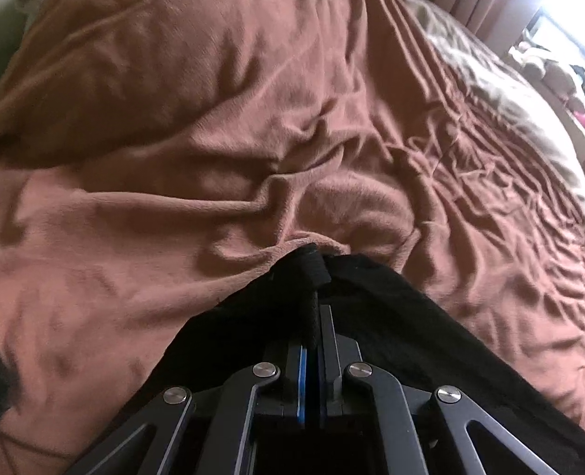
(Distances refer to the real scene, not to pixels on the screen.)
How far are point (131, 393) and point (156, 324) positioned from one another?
44 mm

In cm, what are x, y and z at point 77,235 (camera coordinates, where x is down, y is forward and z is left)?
(-0.2, 14.9, 14.0)

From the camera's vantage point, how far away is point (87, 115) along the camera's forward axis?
6.03 inches

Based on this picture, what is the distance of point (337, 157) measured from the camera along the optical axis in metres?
0.22

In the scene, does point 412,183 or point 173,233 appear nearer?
point 173,233

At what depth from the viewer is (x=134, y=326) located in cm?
14.2

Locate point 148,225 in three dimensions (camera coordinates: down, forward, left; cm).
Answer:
(-0.7, 16.9, 9.3)

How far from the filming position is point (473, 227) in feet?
0.87

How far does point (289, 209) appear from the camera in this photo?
19.6 centimetres

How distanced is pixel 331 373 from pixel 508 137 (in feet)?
1.98

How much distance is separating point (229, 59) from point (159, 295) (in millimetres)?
169

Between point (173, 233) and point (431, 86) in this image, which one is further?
point (431, 86)

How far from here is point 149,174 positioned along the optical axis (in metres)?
0.17

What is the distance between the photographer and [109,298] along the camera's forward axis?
147mm

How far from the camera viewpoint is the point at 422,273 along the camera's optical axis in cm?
20.4

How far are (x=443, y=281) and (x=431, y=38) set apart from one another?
57.0cm

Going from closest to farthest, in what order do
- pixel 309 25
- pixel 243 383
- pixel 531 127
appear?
pixel 243 383 → pixel 309 25 → pixel 531 127

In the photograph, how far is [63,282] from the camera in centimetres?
13.9

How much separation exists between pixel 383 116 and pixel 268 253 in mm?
233

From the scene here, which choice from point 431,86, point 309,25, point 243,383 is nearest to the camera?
point 243,383

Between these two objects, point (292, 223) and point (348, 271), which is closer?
point (348, 271)

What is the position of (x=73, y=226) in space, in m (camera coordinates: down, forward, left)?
(-0.007, 0.147, 0.142)

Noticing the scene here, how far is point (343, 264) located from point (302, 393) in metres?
0.11
